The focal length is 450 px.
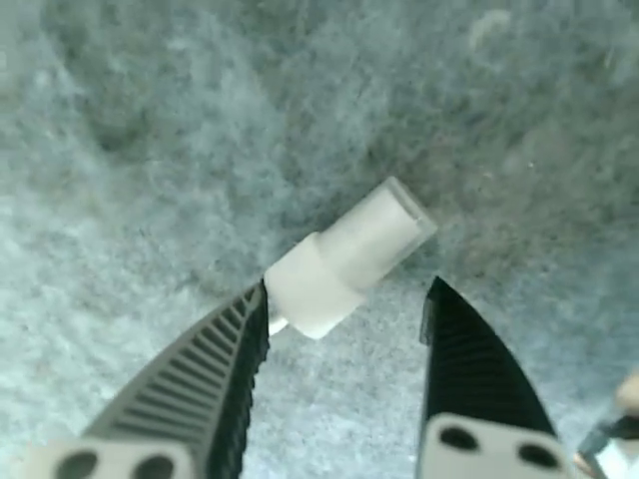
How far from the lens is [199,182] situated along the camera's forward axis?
125mm

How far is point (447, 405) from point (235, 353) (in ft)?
0.15

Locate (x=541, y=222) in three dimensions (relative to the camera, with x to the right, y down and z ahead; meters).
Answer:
(0.058, -0.005, 0.117)

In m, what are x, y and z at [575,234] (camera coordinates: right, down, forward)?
(0.066, -0.002, 0.116)

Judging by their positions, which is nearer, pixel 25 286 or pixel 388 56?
pixel 388 56

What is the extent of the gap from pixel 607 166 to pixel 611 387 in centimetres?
6.6

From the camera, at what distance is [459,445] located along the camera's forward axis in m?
0.07

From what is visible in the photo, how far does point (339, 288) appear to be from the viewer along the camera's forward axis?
0.12 meters

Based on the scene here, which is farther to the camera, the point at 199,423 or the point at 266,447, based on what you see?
the point at 266,447

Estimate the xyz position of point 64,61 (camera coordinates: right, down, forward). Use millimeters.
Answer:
(-67, -47, 118)

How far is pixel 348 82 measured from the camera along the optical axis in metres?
0.11

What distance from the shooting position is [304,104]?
11.4 cm

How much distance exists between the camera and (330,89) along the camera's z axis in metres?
0.11

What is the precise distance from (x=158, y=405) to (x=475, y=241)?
0.09 meters

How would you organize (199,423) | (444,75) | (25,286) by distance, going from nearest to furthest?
(199,423) → (444,75) → (25,286)

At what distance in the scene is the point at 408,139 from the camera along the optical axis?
113mm

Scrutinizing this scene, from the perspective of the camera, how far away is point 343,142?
116 millimetres

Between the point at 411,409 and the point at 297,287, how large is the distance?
60 millimetres

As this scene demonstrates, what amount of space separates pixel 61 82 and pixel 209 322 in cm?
7.6

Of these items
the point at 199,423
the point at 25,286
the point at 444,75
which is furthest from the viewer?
the point at 25,286

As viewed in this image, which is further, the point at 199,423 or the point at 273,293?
the point at 273,293

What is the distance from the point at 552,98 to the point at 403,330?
7.2 centimetres

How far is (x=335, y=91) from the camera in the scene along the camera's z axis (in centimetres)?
11.2
